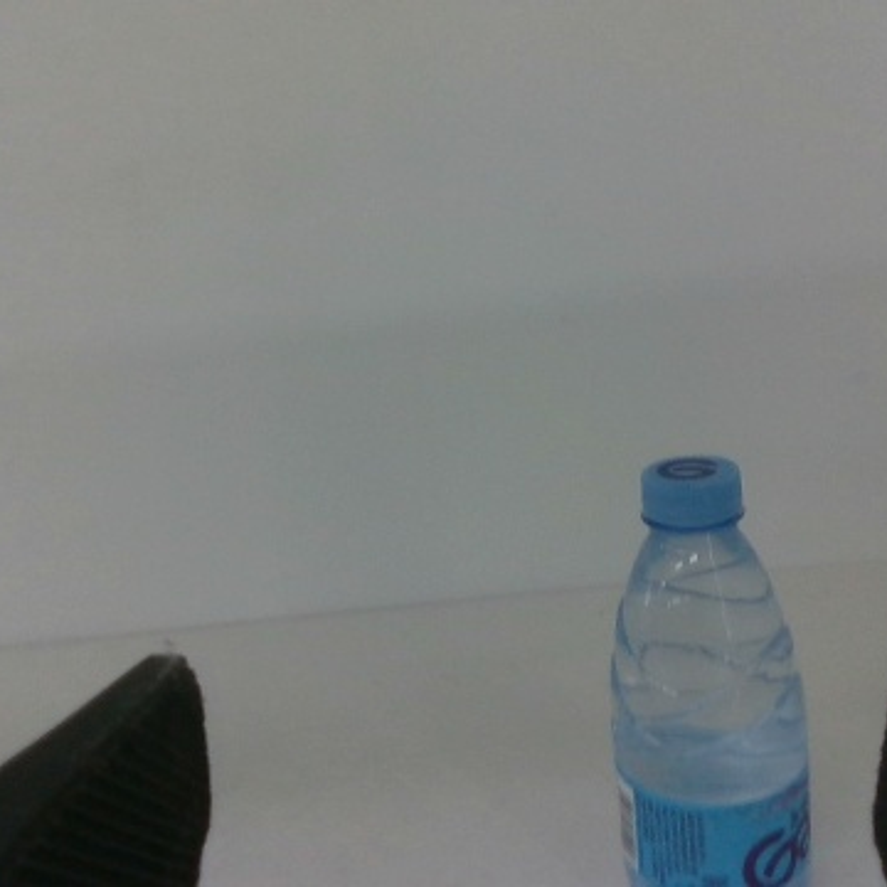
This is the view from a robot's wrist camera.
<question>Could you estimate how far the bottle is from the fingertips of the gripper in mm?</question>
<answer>247 mm</answer>
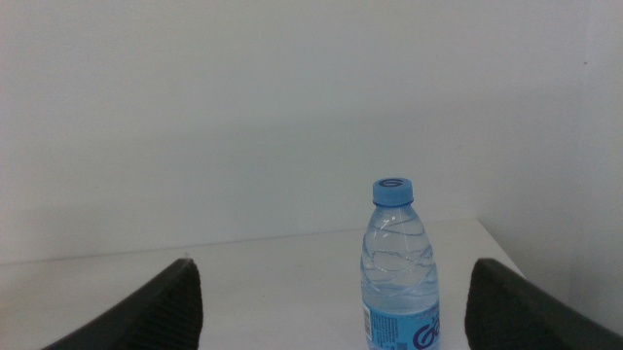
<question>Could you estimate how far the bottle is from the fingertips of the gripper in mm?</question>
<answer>245 mm</answer>
